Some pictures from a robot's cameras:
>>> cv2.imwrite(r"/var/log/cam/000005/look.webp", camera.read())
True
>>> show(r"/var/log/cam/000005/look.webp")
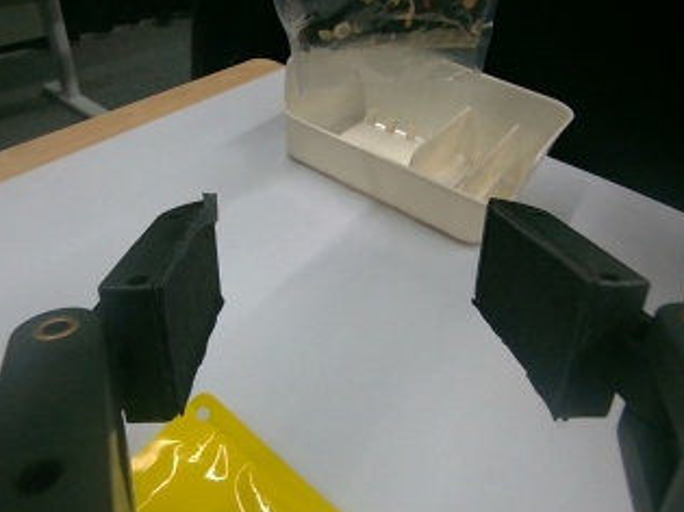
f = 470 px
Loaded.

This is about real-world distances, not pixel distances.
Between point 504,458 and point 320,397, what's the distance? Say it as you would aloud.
Eleven centimetres.
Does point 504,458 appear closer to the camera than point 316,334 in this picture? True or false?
True.
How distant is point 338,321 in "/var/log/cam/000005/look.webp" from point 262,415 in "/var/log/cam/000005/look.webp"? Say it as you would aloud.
Nine centimetres.
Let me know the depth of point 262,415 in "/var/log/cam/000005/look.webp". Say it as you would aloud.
Twenty-seven centimetres.
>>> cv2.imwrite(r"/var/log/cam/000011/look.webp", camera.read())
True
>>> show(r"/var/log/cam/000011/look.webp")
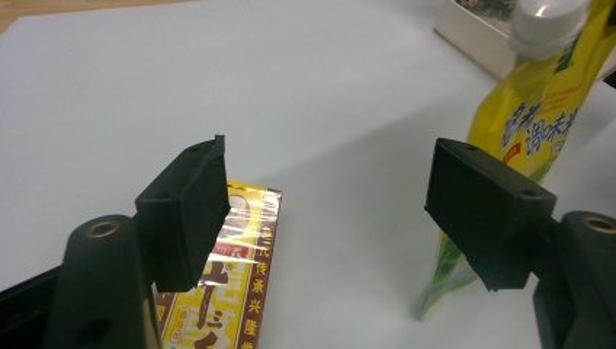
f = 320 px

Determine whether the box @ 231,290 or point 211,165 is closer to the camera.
Point 211,165.
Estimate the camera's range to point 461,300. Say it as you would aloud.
Twenty-three centimetres.
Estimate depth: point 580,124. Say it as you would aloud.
Forty-three centimetres.
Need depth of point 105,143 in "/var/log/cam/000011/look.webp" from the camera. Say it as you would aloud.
Twenty-three centimetres.
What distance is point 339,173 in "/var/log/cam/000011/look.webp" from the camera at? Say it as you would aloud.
Twenty-seven centimetres.
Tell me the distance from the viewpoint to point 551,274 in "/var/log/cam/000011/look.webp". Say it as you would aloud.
Seven centimetres.
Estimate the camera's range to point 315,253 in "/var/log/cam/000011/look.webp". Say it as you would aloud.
Twenty-two centimetres.
